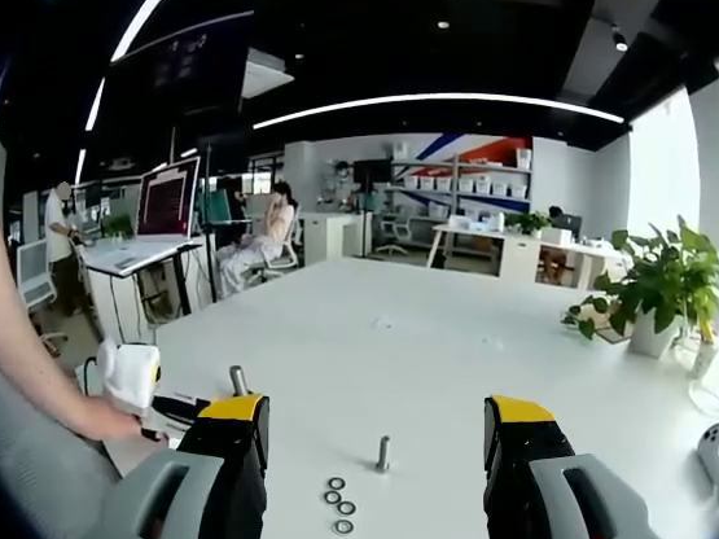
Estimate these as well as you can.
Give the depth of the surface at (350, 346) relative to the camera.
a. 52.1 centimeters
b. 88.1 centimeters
a
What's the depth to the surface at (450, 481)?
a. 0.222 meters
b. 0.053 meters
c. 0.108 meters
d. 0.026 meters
a
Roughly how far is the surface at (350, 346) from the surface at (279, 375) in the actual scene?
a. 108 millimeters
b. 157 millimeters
b
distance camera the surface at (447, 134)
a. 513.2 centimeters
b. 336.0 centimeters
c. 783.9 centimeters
a
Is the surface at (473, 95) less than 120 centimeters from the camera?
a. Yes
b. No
b
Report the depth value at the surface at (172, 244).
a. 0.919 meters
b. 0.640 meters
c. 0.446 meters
b
